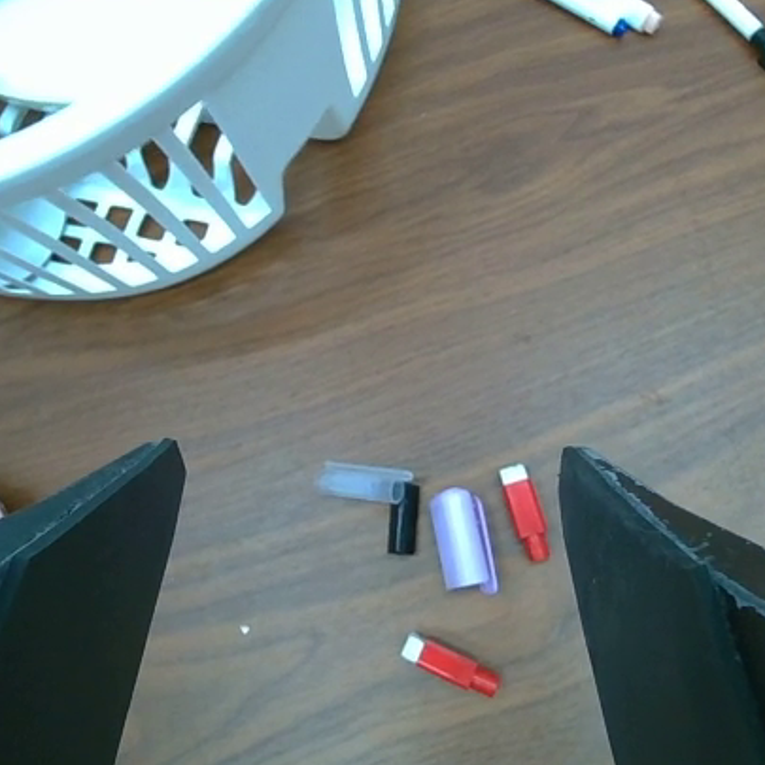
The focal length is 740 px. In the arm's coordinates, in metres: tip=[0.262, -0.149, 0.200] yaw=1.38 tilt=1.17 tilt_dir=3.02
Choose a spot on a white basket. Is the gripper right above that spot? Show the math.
White basket: pixel (184, 169)
Going straight down, the gripper lands at: (448, 526)
Error right in the image: about -0.090 m
Error up in the image: about 0.126 m
Image right, in the arm's axes = (cos(yaw), sin(yaw)) = (cos(1.38), sin(1.38)) = (0.190, 0.982)
Image up, in the arm's axes = (-sin(yaw), cos(yaw)) = (-0.982, 0.190)
Move = error right * image right + error up * image up = -0.090 * (0.190, 0.982) + 0.126 * (-0.982, 0.190) = (-0.141, -0.064) m
New position = tip + move = (0.262, -0.149) + (-0.141, -0.064) = (0.121, -0.213) m
Length of the move = sqrt((-0.141)^2 + (-0.064)^2) = 0.155 m
Lined up (within 0.02 m)? 0.155 >= 0.02, so no
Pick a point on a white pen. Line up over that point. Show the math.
White pen: pixel (633, 8)
Going straight down, the gripper lands at: (448, 526)
Error right in the image: about 0.100 m
Error up in the image: about 0.256 m
Image right, in the arm's axes = (cos(yaw), sin(yaw)) = (cos(1.38), sin(1.38)) = (0.190, 0.982)
Image up, in the arm's axes = (-sin(yaw), cos(yaw)) = (-0.982, 0.190)
Move = error right * image right + error up * image up = 0.100 * (0.190, 0.982) + 0.256 * (-0.982, 0.190) = (-0.232, 0.147) m
New position = tip + move = (0.262, -0.149) + (-0.232, 0.147) = (0.030, -0.002) m
Length of the move = sqrt((-0.232)^2 + 0.147^2) = 0.275 m
Lined up before the move (within 0.02 m)? 0.275 >= 0.02, so no
